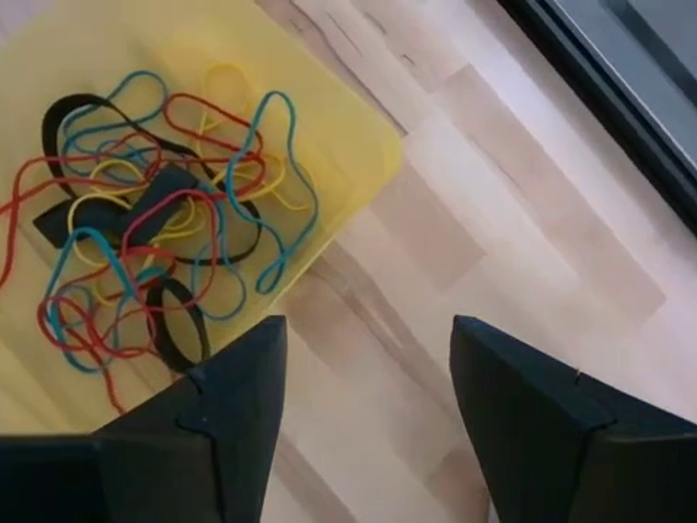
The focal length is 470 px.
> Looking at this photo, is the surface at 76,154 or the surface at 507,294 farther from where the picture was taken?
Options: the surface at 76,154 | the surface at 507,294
the surface at 507,294
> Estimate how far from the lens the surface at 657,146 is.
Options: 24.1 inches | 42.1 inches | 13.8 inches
13.8 inches
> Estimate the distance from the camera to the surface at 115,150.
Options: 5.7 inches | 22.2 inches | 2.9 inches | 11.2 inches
11.2 inches
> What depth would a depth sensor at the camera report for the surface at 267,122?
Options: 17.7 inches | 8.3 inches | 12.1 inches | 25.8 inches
12.1 inches
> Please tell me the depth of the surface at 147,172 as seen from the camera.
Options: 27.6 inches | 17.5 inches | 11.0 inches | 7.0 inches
11.0 inches
